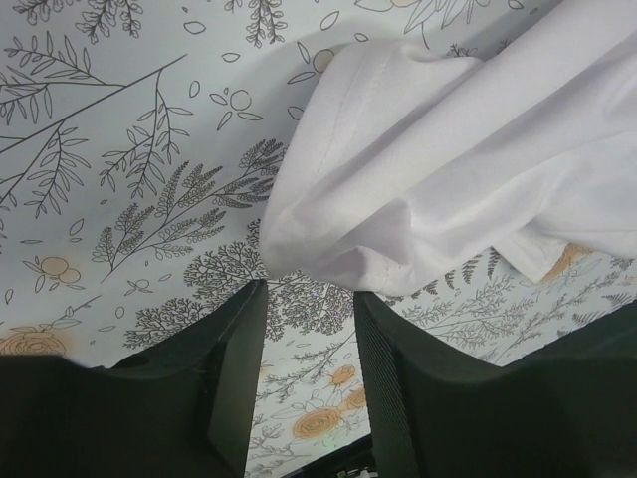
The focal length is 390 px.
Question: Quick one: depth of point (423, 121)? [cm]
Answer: 14.0 centimetres.

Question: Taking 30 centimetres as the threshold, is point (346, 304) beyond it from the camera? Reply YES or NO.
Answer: NO.

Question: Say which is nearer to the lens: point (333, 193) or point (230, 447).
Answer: Point (230, 447).

